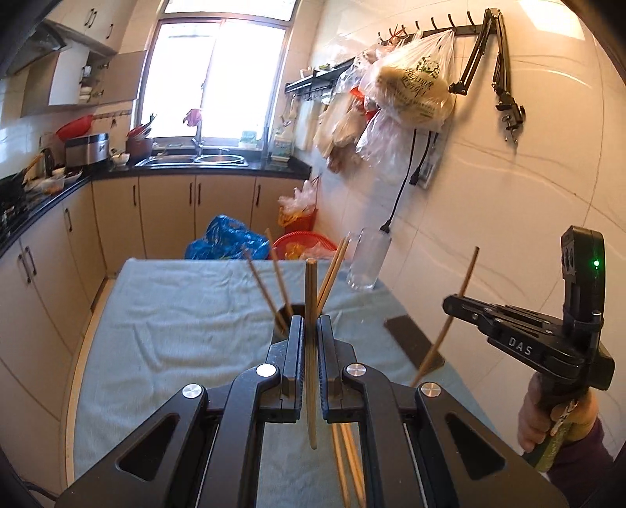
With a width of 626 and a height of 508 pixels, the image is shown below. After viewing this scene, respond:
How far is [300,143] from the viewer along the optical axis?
152.6cm

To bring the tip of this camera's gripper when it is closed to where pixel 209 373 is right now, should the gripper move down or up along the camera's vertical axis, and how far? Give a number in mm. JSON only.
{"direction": "down", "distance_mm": 144}

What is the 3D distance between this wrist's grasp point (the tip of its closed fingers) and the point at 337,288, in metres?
0.482

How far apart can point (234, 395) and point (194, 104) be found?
2060 mm

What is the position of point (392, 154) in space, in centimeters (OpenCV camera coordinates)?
(26.5, -34.8, 70.1)

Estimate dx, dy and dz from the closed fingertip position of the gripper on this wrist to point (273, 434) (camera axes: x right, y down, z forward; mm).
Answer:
(-52, 206, 136)

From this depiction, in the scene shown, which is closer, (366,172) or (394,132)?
(394,132)

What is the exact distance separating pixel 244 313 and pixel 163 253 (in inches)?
49.00

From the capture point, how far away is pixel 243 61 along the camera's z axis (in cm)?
135.8

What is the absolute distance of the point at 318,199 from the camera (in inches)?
53.29

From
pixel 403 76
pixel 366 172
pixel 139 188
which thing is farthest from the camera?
pixel 139 188

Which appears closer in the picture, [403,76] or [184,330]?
[184,330]

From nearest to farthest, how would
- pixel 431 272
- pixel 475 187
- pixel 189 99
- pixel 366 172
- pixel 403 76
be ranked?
pixel 403 76 < pixel 475 187 < pixel 431 272 < pixel 366 172 < pixel 189 99

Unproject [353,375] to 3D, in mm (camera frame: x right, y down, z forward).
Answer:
(15, 41, 78)

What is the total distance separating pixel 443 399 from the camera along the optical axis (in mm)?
61

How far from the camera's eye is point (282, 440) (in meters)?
0.261

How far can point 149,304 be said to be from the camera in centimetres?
40.4

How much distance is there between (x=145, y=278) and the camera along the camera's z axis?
465mm

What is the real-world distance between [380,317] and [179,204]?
1.281m

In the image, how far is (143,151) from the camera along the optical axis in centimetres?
125.4

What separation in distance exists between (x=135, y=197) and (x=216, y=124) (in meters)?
0.886

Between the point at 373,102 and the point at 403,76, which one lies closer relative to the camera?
the point at 403,76

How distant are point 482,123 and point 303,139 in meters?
1.251

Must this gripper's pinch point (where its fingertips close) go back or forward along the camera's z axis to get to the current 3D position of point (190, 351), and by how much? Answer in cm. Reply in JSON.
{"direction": "forward", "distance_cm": 21.9}

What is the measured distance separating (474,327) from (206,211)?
4.726 feet

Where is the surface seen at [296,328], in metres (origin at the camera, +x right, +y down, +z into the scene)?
(-0.007, 0.032, 0.111)

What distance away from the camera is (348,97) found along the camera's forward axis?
88.1 centimetres
